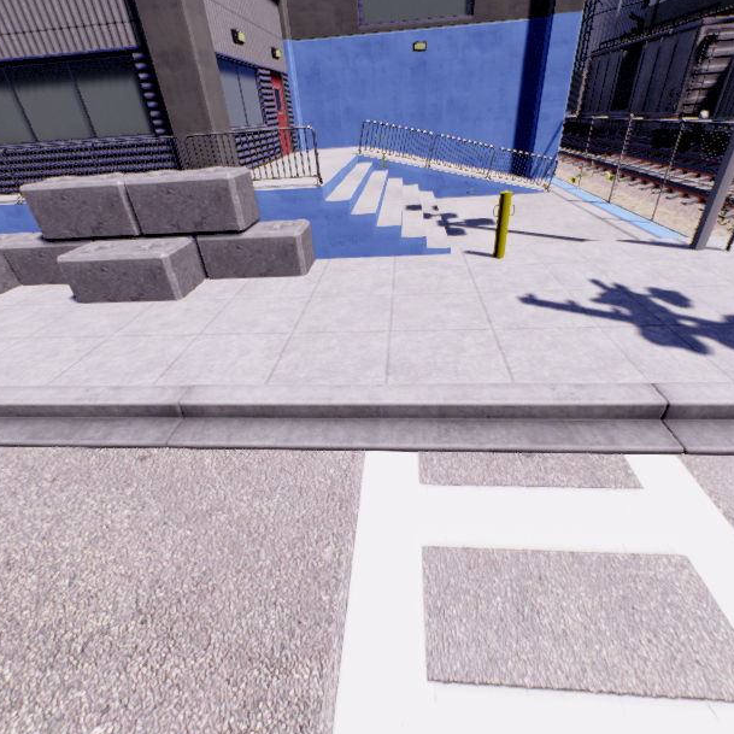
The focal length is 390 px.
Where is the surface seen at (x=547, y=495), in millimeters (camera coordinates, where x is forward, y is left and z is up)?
(3257, -1524, -1086)

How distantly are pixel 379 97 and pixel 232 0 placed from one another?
21.3 ft

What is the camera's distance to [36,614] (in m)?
2.75

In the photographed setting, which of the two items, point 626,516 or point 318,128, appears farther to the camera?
point 318,128

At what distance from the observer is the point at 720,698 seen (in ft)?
6.96

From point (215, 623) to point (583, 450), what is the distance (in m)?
3.32

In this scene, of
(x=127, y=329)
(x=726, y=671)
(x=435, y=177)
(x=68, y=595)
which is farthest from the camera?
(x=435, y=177)

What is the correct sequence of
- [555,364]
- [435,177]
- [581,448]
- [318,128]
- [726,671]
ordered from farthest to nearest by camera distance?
[318,128]
[435,177]
[555,364]
[581,448]
[726,671]

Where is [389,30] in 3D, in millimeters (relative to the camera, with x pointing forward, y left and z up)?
(13543, -820, 11998)

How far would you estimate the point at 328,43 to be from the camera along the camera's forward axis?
1390 centimetres

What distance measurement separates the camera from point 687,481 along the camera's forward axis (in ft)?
10.8

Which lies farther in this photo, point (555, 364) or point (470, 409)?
point (555, 364)

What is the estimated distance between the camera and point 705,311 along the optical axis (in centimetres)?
517

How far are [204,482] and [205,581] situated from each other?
977mm

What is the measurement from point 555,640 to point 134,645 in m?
2.67

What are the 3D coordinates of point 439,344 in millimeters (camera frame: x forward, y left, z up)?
(4922, -926, 295)

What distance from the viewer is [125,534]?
323 centimetres

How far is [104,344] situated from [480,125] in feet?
50.6

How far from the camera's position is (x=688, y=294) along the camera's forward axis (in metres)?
5.62

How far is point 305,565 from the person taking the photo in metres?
2.90

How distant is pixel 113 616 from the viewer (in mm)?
2701

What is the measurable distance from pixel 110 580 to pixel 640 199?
14772 mm

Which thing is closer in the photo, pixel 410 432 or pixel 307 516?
pixel 307 516
